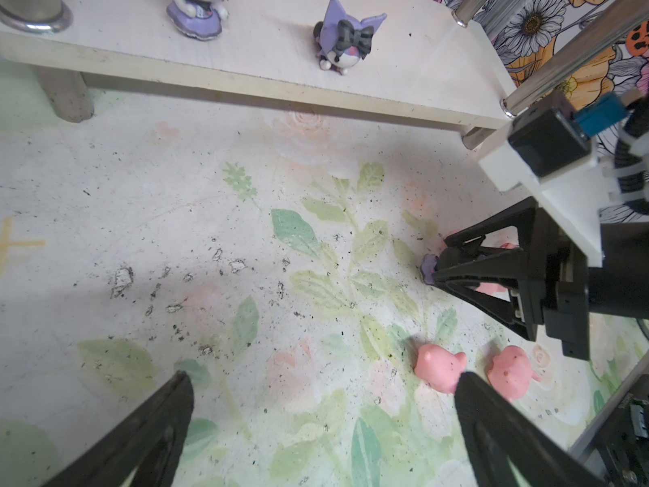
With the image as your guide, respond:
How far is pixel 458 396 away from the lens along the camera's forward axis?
97mm

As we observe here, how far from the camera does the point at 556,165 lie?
0.463ft

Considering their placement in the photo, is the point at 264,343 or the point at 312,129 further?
the point at 312,129

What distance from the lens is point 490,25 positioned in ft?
2.26

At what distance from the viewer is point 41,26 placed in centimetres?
13.5

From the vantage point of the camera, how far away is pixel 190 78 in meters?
0.17

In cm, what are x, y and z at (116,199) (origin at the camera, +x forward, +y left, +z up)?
(18.5, 14.1, 2.8)

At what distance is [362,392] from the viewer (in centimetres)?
21.4

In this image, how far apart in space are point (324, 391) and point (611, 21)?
0.42 m

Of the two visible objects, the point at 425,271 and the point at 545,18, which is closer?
the point at 425,271

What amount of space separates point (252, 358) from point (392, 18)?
0.36m

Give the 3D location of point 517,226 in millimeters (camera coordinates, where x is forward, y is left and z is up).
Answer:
(221, -158, 13)

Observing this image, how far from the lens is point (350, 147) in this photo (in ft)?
0.98

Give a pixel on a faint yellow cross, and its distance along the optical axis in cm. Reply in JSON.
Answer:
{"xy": [2, 244], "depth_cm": 15.4}

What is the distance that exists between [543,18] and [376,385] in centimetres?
85.0

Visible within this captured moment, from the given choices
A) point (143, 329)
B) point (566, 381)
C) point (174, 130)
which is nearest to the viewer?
point (143, 329)

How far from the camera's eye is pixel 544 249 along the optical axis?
0.579ft

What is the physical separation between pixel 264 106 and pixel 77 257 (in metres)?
0.19
